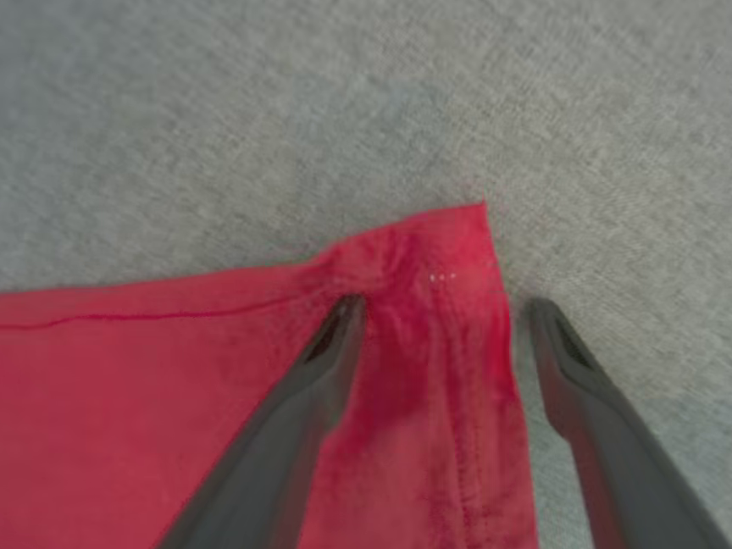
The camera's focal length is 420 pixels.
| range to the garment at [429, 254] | 91 millimetres |
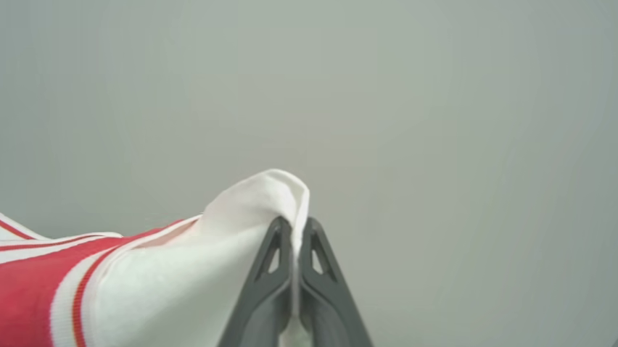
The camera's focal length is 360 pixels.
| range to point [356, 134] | 475 millimetres |
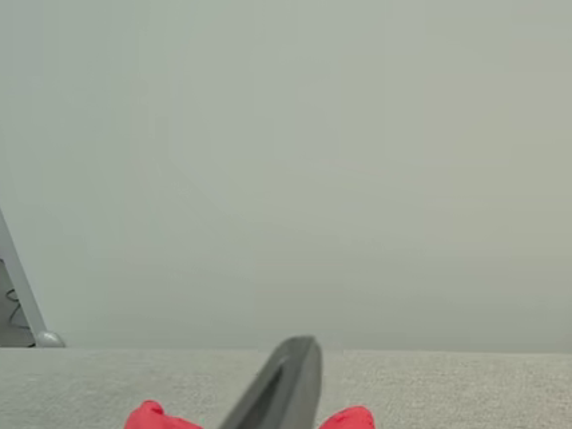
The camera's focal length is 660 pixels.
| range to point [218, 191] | 746 millimetres |
